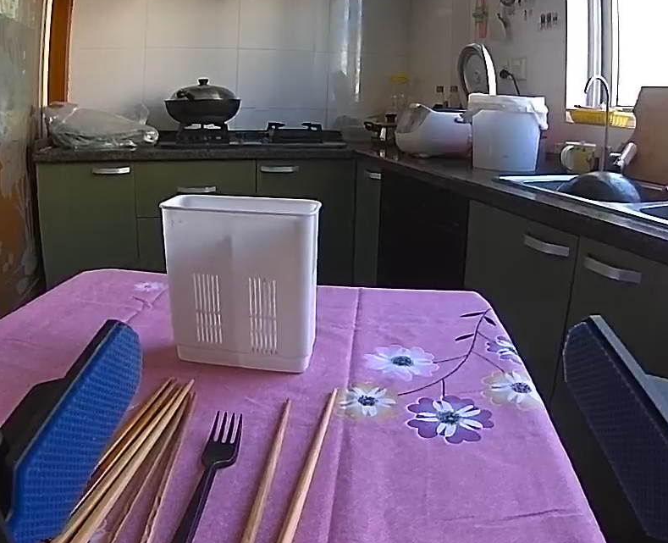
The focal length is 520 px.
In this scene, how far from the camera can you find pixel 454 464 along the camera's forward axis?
36.2 cm

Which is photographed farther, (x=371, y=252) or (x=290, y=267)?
(x=371, y=252)

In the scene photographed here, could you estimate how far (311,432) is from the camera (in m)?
0.405

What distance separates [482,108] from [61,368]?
4.279 feet

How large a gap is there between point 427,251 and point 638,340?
807 millimetres

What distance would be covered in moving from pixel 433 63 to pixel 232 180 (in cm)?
111.3

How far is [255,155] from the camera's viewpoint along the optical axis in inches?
75.77

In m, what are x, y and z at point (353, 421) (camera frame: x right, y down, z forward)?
(0.015, 0.124, 0.419)

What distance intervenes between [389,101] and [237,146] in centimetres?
98.3

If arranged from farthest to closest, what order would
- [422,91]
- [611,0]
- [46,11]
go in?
[422,91] → [46,11] → [611,0]

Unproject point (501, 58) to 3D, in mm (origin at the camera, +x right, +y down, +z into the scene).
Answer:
(678, -836, 1892)

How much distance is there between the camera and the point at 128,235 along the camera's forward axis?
189.6cm

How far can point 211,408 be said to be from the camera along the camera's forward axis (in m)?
0.427

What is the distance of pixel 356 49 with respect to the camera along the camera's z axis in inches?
96.12

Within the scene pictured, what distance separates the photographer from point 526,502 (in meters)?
0.313

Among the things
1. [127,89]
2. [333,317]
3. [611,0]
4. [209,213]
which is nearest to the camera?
[209,213]

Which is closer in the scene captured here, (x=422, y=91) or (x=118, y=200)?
(x=118, y=200)

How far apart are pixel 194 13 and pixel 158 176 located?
91.0 cm

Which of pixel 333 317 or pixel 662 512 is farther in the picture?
pixel 333 317

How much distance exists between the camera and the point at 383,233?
182.3cm

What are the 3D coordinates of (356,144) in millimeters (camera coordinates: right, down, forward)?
(97, -538, 2172)

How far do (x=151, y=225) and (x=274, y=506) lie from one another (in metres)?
1.749

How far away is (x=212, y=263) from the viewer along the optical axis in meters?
0.462
